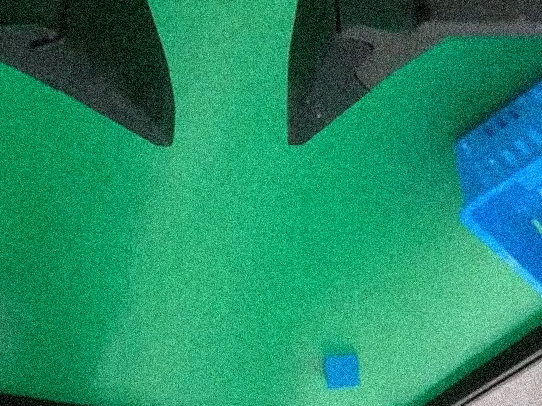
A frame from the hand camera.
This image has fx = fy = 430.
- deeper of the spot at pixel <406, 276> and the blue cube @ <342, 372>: the blue cube @ <342, 372>
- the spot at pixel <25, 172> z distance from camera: 24.1 centimeters
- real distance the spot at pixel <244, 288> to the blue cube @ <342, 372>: 13.8 centimeters
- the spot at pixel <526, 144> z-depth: 19.6 centimeters
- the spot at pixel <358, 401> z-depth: 45.2 centimeters
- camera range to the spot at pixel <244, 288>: 32.0 centimeters
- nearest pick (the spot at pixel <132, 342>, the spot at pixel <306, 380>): the spot at pixel <132, 342>
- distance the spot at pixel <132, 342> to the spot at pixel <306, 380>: 16.9 centimeters
